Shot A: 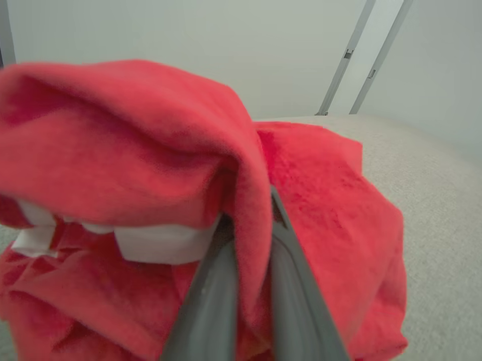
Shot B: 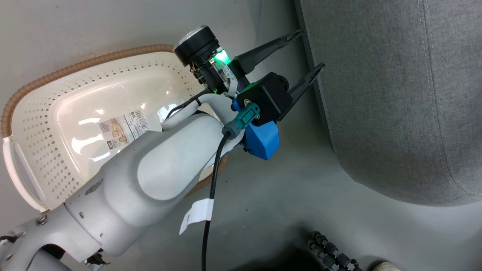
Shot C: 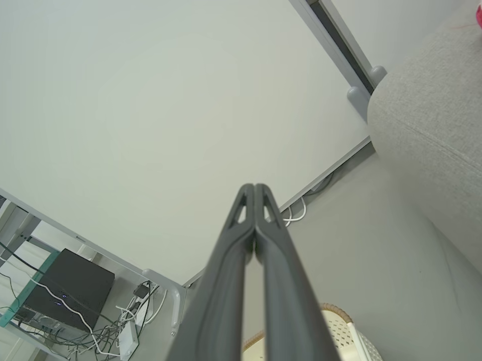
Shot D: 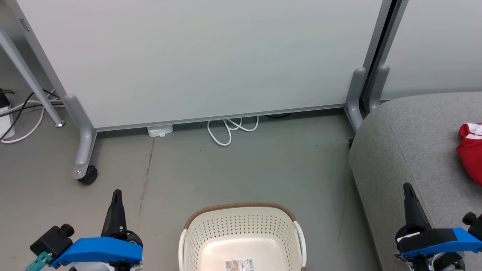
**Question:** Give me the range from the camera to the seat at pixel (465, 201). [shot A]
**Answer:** approx. 34.1 centimetres

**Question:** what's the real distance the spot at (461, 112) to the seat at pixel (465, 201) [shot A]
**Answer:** approx. 62.2 centimetres

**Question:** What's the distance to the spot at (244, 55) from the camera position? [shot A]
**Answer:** approx. 69.6 centimetres

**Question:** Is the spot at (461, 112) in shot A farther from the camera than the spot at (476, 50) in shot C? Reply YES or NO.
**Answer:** YES

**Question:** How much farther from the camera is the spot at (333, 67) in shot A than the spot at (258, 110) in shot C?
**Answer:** 30.8 centimetres

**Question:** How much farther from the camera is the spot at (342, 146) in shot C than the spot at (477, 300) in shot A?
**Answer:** 56.6 centimetres

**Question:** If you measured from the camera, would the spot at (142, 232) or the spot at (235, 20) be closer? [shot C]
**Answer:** the spot at (235, 20)

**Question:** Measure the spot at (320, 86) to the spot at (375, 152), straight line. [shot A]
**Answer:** approx. 72.2 centimetres

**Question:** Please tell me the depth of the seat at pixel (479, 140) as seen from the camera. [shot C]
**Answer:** approx. 20.0 centimetres

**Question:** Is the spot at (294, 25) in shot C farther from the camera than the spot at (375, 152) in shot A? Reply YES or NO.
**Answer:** YES

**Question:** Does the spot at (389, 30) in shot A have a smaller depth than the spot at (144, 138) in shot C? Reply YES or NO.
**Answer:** NO

